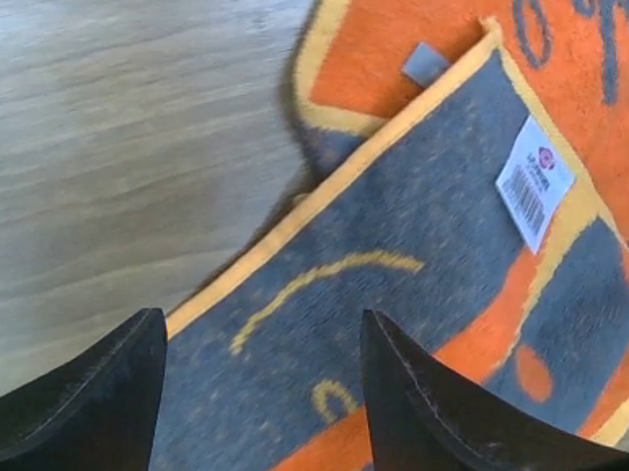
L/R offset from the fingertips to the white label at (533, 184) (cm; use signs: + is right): 9.3
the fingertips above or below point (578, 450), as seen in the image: above
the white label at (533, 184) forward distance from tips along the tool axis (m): 0.079
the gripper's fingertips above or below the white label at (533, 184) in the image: below
